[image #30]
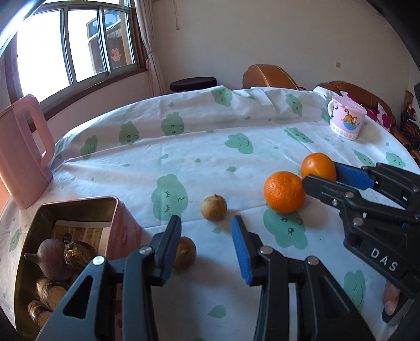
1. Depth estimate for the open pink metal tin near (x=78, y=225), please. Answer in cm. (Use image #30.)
15.0 centimetres.
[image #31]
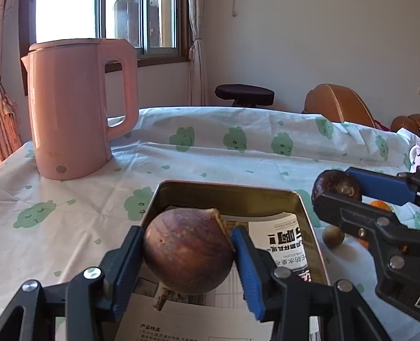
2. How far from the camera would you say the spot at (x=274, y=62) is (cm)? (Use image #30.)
167.9 centimetres.
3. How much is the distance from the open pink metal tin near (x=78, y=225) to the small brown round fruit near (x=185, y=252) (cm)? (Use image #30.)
15.0 centimetres.
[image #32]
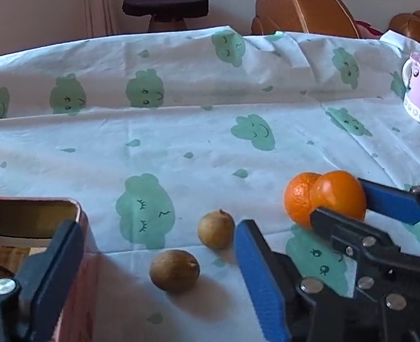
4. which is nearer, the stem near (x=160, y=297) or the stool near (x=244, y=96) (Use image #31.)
The stem.
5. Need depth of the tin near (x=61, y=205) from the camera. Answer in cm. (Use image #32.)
16.4 centimetres.
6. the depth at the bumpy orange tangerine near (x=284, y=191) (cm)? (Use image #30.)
13.4 centimetres.
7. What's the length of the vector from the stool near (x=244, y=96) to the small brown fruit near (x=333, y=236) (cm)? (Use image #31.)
189.6 centimetres.
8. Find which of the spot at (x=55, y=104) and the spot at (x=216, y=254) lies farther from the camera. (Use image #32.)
The spot at (x=55, y=104).
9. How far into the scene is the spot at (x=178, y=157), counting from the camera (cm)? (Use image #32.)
26.9 centimetres.
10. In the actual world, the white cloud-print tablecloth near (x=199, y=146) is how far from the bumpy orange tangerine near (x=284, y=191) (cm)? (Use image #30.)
15.8 centimetres.
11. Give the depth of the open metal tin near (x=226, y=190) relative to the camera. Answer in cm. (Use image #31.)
22.6 centimetres.
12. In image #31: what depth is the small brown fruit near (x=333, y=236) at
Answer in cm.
20.1 centimetres.
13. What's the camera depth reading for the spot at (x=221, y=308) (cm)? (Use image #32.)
16.8 centimetres.
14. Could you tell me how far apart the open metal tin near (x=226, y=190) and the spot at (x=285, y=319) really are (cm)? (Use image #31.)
17.3 centimetres.
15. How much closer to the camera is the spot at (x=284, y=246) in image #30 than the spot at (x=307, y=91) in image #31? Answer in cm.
206.9 centimetres.
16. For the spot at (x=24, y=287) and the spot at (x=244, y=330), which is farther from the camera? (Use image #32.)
The spot at (x=244, y=330).
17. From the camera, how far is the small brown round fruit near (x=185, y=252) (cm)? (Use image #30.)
11.3 centimetres.
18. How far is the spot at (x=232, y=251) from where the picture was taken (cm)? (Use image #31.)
10.2 centimetres.
